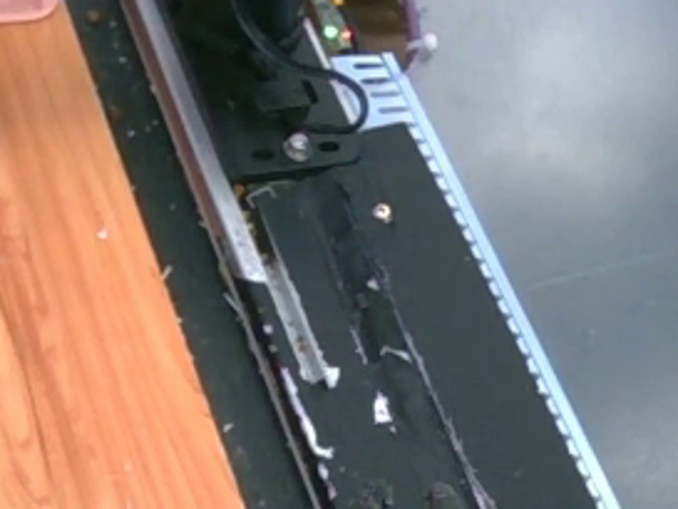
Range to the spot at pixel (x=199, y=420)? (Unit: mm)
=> Estimated at 414 millimeters.
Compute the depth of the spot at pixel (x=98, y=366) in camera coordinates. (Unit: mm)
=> Maybe 418 millimeters.
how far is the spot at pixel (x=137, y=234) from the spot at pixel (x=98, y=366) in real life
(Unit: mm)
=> Approximately 61 millimeters.
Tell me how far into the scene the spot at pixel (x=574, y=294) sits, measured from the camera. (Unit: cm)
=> The camera is 50.6 centimeters from the spot at pixel (x=574, y=294).
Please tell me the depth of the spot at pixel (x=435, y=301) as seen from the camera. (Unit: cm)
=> Around 47.9 centimeters.
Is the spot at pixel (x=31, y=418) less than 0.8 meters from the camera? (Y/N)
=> Y.
